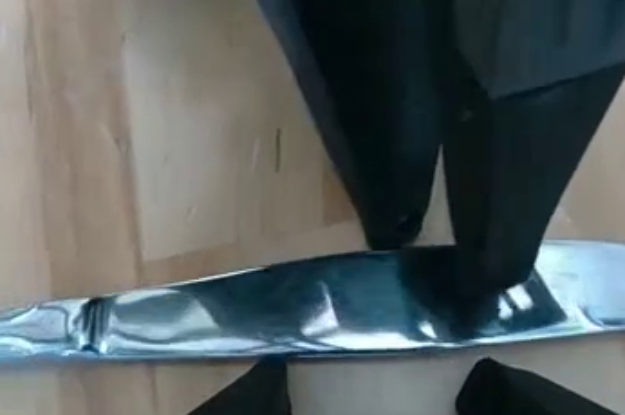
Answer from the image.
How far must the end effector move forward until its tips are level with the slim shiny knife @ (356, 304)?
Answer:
0.6 centimeters.
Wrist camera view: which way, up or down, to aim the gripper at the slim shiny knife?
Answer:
Up.
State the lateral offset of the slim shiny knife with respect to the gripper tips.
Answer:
0.8 centimeters left.
